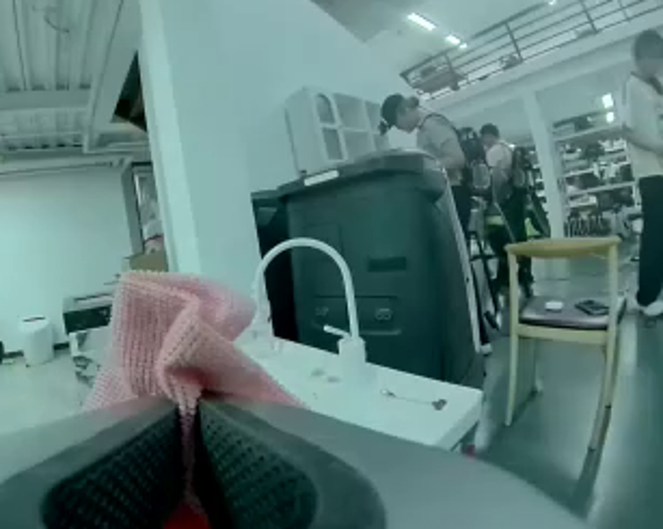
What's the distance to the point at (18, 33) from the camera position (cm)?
118.6cm.
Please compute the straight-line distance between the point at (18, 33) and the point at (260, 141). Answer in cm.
199.4cm.
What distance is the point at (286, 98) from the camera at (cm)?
247.3cm.
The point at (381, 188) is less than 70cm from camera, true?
No.
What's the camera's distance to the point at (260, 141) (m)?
2.258m.
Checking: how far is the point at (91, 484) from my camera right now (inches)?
2.1in.
